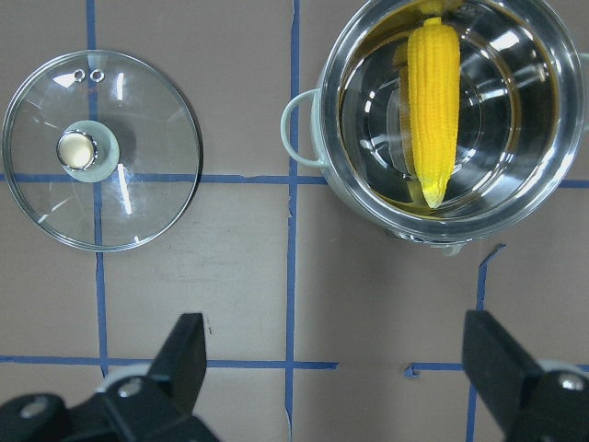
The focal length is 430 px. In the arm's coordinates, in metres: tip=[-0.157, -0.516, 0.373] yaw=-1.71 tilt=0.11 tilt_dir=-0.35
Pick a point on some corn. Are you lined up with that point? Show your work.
Corn: pixel (433, 45)
Where the gripper would land: (311, 221)
Error right in the image ≈ 0.116 m
Error up in the image ≈ 0.177 m
Image right, in the arm's axes = (cos(yaw), sin(yaw)) = (cos(-1.71), sin(-1.71)) = (-0.139, -0.990)
Image up, in the arm's axes = (-sin(yaw), cos(yaw)) = (0.990, -0.139)
Move = error right × image right + error up × image up = 0.116 × (-0.139, -0.990) + 0.177 × (0.990, -0.139) = (0.159, -0.139) m
New position = tip + move = (-0.157, -0.516) + (0.159, -0.139) = (0.002, -0.655) m
Length of the move = √(0.159² + (-0.139)²) = 0.211 m
Lined up (within 0.02 m)? 0.211 ≥ 0.02, so no
